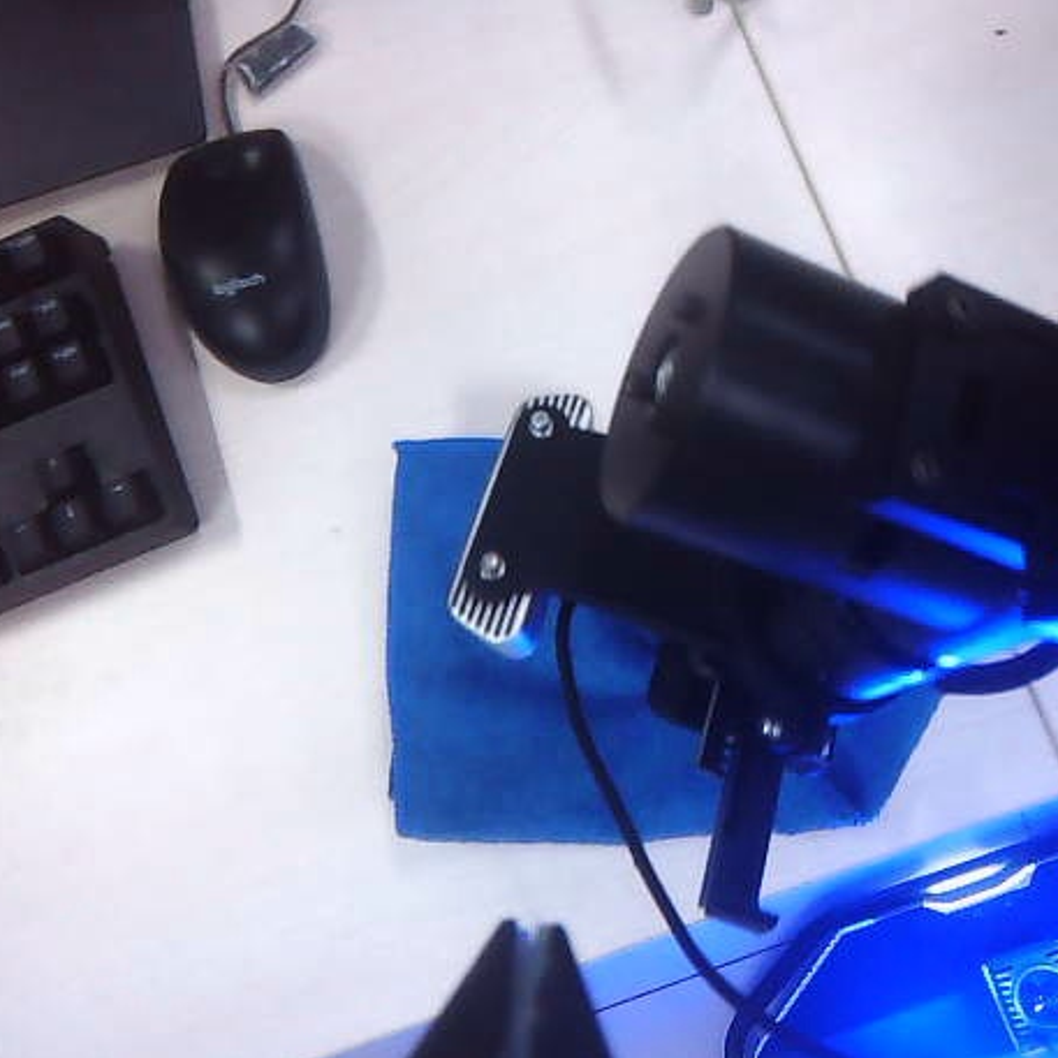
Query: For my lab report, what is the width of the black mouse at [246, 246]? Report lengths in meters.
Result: approximately 0.060 m
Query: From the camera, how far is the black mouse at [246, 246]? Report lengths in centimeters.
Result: approximately 41.2 cm
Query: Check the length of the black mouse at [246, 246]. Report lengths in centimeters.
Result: approximately 10.3 cm
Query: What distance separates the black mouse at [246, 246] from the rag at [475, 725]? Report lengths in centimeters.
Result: approximately 20.6 cm
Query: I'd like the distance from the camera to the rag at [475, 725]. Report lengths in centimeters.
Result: approximately 38.6 cm
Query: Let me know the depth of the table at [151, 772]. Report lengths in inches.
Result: approximately 16.0 in
